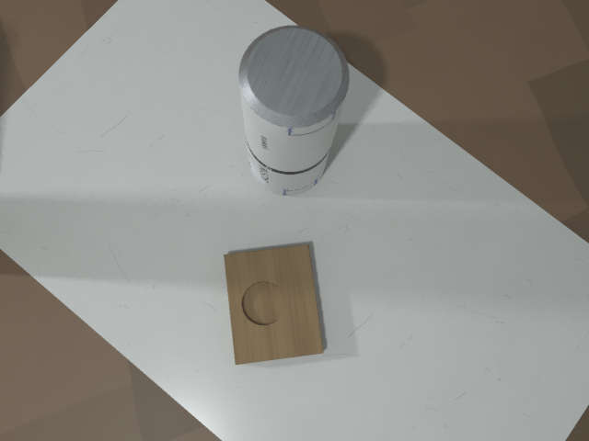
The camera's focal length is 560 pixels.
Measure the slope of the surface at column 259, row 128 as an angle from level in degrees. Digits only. 90
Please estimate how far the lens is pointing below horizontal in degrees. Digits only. 78
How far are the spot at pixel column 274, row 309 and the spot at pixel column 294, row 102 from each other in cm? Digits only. 15.3
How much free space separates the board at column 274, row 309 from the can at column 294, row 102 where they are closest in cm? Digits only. 3.6
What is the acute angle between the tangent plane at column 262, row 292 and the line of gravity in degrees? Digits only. 90
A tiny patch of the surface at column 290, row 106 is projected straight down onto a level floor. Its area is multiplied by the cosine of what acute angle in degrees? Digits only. 0
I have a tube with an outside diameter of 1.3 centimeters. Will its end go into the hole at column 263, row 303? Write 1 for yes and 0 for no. 1
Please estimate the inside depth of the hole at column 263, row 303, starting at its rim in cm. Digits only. 0.5
